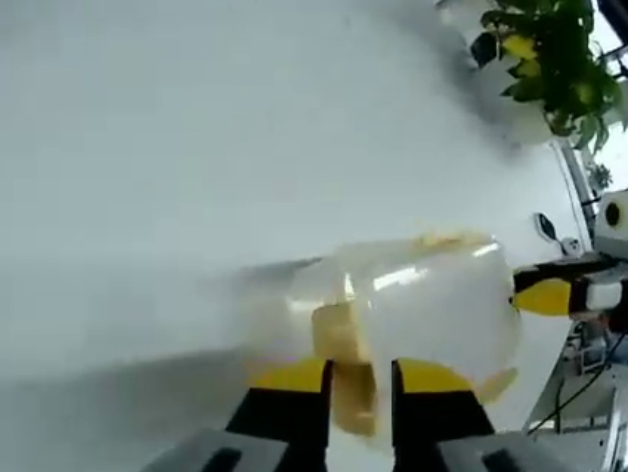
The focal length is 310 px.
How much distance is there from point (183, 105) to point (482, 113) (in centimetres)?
55.6

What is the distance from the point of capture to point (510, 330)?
206mm

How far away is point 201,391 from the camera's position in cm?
14.9

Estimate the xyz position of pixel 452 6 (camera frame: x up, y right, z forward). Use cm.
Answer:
(57.2, 32.5, 56.4)

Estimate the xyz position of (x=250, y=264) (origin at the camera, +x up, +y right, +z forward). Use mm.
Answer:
(-17, -39, 188)

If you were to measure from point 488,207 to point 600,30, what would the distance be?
5.649 meters

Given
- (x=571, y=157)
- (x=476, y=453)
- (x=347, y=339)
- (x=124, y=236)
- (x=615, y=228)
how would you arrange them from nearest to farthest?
(x=476, y=453)
(x=347, y=339)
(x=124, y=236)
(x=615, y=228)
(x=571, y=157)

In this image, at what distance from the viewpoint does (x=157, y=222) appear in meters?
0.161

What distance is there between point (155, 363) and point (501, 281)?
0.243 m

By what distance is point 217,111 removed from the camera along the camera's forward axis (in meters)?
0.200

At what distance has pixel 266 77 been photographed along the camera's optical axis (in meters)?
0.232

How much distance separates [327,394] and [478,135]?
1.665 feet

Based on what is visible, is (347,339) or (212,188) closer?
(347,339)

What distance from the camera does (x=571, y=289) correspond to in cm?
17.2

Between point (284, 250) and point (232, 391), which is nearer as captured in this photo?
point (232, 391)

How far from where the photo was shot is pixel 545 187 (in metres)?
0.696

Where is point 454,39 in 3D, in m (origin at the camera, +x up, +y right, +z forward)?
(0.483, 0.329, 0.596)

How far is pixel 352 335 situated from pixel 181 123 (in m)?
0.164

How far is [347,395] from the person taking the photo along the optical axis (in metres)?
0.116

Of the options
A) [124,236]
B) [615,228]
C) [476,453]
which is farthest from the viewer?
[615,228]

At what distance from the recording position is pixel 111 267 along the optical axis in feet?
0.461

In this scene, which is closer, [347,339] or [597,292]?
[347,339]

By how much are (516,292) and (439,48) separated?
1.661 feet
